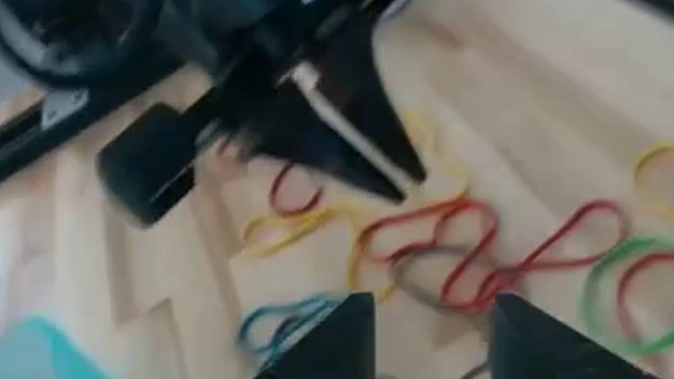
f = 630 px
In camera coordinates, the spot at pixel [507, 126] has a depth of 0.380 m.
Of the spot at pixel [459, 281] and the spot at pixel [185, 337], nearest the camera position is the spot at pixel [459, 281].
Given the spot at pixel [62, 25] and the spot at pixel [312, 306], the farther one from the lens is the spot at pixel [62, 25].
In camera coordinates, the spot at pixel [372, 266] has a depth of 0.354 m.
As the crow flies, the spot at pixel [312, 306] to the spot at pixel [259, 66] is 0.148 m.
